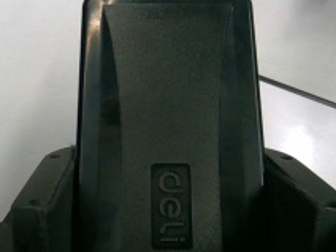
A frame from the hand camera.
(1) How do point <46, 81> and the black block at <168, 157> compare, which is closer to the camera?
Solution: Of point <46, 81> and the black block at <168, 157>, the camera is closer to the black block at <168, 157>.
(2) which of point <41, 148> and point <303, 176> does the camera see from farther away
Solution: Between point <41, 148> and point <303, 176>, the greater distance from the camera belongs to point <41, 148>.
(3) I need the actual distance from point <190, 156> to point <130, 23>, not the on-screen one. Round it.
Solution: The straight-line distance between point <190, 156> and point <130, 23> is 4 cm.
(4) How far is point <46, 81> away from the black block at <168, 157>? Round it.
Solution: The Euclidean distance from point <46, 81> to the black block at <168, 157> measures 13 cm.
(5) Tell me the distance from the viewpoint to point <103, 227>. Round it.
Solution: Point <103, 227> has a depth from the camera of 8 cm.
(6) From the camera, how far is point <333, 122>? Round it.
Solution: The camera is separated from point <333, 122> by 20 cm.
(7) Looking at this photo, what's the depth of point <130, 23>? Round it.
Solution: From the viewpoint of this photo, point <130, 23> is 9 cm away.
